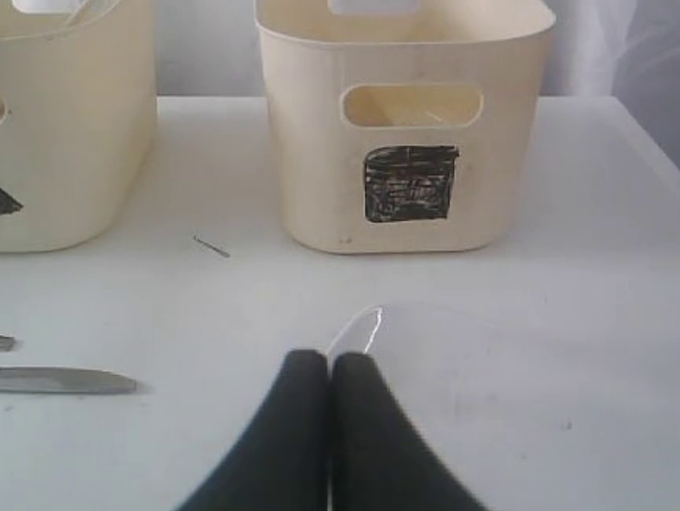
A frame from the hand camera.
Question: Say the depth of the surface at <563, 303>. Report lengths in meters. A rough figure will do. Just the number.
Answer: 0.44

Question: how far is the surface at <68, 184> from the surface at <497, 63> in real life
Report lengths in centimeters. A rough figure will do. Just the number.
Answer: 25

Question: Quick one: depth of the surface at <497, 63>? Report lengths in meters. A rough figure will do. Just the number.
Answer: 0.38

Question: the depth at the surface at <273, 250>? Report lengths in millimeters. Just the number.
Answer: 480

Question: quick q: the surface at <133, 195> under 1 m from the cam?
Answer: Yes

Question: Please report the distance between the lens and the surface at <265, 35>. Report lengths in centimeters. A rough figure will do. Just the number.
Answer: 39

